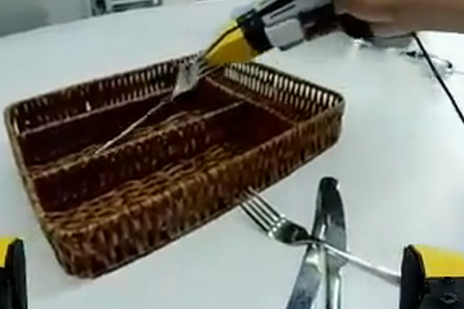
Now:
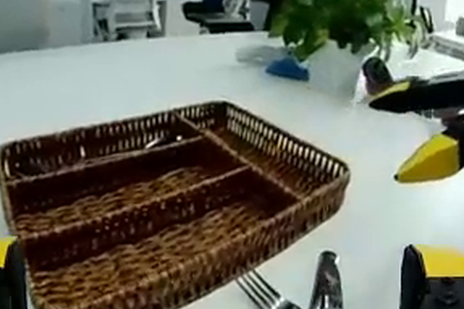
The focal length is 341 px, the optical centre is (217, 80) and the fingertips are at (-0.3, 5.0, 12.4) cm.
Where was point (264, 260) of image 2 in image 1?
[266, 186]
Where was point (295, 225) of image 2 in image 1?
[293, 151]
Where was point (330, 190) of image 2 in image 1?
[325, 117]
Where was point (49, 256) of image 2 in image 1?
[59, 196]
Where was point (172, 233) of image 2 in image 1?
[175, 168]
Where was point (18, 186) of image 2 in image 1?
[28, 137]
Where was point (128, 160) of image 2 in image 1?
[131, 105]
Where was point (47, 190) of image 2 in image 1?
[56, 139]
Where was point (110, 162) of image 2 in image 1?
[114, 108]
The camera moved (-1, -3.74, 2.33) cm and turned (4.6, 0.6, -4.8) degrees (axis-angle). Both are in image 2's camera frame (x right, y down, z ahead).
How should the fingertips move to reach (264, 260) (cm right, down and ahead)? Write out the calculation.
In image 1: (266, 186)
Lens distortion: too large to triangulate
Estimated depth ~ 28.8 cm
Right of the camera ~ 4.4 cm
Down from the camera ~ 17.0 cm
Offset = (right, down, depth) - fingertips = (4.4, 17.0, 28.8) - (-0.3, 5.0, 12.4) = (4.7, 12.0, 16.4) cm
Between the fingers? no
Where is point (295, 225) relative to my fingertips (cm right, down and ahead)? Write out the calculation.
In image 1: (293, 151)
Lens distortion: too large to triangulate
Estimated depth ~ 30.6 cm
Right of the camera ~ 7.6 cm
Down from the camera ~ 14.1 cm
Offset = (right, down, depth) - fingertips = (7.6, 14.1, 30.6) - (-0.3, 5.0, 12.4) = (7.9, 9.1, 18.2) cm
Between the fingers? no
